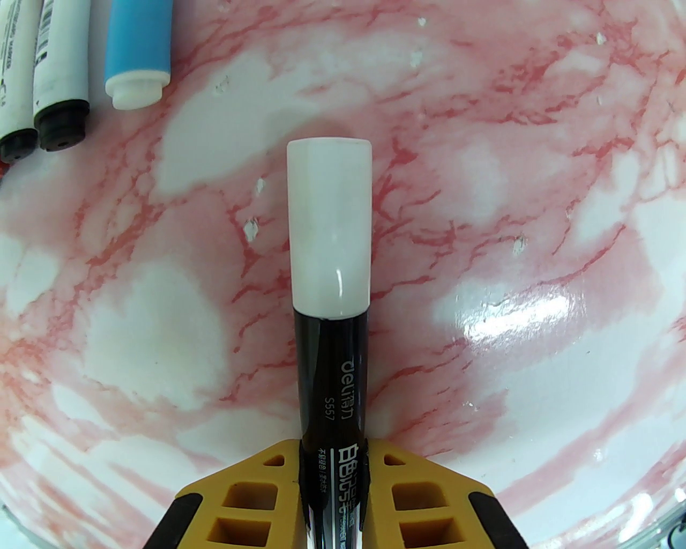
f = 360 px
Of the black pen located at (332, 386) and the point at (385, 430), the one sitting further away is the point at (385, 430).
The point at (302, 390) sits 7.1 cm from the camera.
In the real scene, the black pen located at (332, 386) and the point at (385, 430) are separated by 3.1 cm, point to point.
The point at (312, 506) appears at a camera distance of 7.7 cm.
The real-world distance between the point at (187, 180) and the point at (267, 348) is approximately 4.3 cm.
